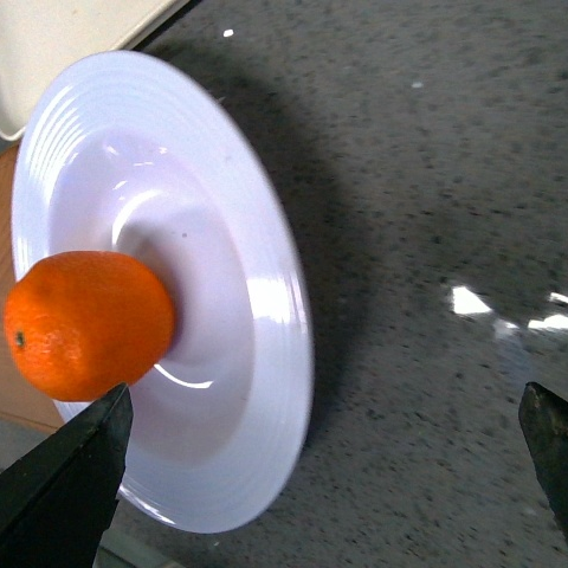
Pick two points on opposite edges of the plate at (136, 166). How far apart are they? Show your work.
Physical size ≈ 20.1 cm
Edge pixels: (66, 70), (273, 498)
Size in pixels = sqrt((273 - 66)^2 + (498 - 70)^2) = 475 px
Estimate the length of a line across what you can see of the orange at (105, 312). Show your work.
Physical size ≈ 7.2 cm
Edge pixels: (12, 352), (165, 288)
Size in pixels = sqrt((165 - 12)^2 + (352 - 288)^2) = 166 px
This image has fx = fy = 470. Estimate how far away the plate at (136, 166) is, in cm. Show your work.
Depth = focal length * physical size / size in pixels = 470 * 20.1 / 475 = 19.9 cm
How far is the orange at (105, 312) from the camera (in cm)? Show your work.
Depth = focal length * physical size / size in pixels = 470 * 7.2 / 166 = 20.4 cm
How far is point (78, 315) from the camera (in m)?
0.19
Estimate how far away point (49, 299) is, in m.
0.19
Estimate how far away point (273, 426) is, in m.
0.17
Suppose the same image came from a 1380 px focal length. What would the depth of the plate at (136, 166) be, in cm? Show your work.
Depth = focal length * physical size / size in pixels = 1380 * 20.1 / 475 = 58.4 cm
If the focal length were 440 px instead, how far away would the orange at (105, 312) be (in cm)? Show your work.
Depth = focal length * physical size / size in pixels = 440 * 7.2 / 166 = 19.1 cm
